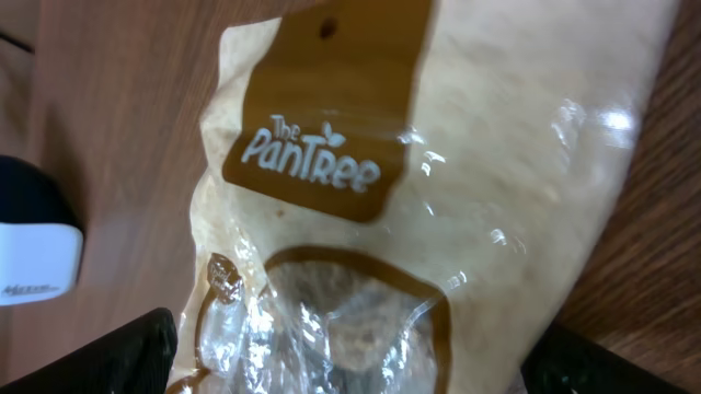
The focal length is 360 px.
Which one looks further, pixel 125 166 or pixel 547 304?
pixel 125 166

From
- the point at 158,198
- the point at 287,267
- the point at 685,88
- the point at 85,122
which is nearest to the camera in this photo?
the point at 685,88

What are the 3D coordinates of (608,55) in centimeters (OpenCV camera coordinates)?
(5.9, -3.2, 7.9)

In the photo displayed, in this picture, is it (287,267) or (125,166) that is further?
(125,166)

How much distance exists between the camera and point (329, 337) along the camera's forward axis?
10.5 cm

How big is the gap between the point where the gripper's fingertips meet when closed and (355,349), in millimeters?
12

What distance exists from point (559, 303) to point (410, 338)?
0.038 m

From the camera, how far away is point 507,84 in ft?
0.285

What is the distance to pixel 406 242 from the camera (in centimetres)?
9.3

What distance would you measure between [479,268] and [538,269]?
0.014 metres

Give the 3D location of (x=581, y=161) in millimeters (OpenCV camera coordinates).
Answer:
(54, -8, 82)

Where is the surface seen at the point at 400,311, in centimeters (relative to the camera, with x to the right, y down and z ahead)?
(1.4, 3.1, 9.5)

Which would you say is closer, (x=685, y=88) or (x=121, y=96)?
(x=685, y=88)

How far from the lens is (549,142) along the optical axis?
0.083 m

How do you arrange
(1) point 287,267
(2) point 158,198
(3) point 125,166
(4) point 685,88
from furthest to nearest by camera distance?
(3) point 125,166 → (2) point 158,198 → (1) point 287,267 → (4) point 685,88

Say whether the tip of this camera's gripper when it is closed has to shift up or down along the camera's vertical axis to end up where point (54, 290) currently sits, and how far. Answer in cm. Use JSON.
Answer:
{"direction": "down", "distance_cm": 4.7}

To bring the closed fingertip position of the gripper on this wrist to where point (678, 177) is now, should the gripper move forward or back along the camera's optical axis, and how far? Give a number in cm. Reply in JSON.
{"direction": "back", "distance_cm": 1.9}

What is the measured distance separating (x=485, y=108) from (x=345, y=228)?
0.048 metres

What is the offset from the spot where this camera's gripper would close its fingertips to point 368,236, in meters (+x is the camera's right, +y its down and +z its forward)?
(0.006, -0.024, 0.003)

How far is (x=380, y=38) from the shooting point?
0.335ft

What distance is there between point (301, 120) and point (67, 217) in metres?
0.284

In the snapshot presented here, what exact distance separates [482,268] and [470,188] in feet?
0.066

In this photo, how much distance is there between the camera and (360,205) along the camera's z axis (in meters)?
0.097

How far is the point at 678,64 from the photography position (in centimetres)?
7.4

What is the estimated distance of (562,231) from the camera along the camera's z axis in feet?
0.276

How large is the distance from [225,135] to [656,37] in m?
0.119

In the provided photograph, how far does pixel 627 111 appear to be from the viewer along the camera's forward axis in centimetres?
7.9
